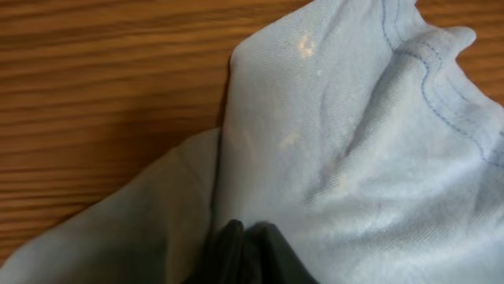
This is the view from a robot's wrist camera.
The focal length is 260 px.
**In this picture, the fabric at (359,157) is left of the gripper or right?**
Right.

**How far forward, along the gripper's axis, is the fabric at (359,157) from the tips of the jaws?**
0.025 m.

